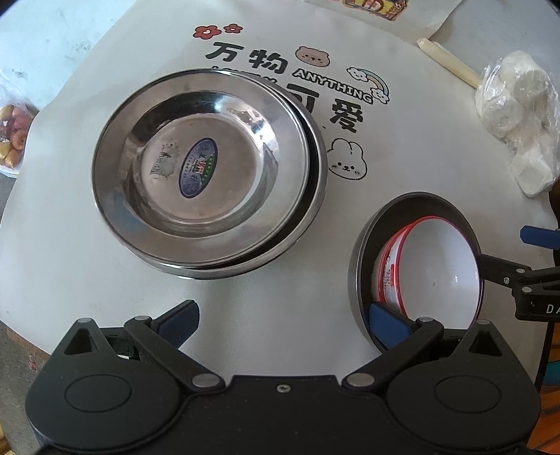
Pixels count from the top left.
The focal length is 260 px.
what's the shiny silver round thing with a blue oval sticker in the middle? it's a metal dish, like a plate or shallow bowl.
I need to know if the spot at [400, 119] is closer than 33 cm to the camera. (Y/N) Y.
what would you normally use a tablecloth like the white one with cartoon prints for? it's for covering a table to protect it and make it look nice.
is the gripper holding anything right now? it doesn't look like it's holding anything, since its jaws are open with just the table surface between them.
